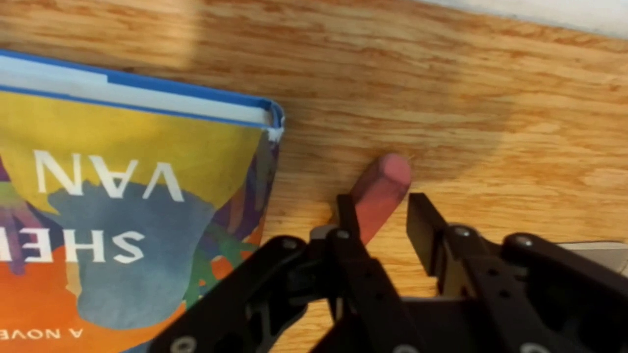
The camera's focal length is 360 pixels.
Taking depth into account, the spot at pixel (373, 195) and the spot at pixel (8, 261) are 13.9 cm apart.
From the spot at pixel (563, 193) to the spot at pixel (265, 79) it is 18.1 cm.
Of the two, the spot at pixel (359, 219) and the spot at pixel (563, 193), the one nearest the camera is the spot at pixel (359, 219).
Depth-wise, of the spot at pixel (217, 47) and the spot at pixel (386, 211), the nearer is the spot at pixel (217, 47).
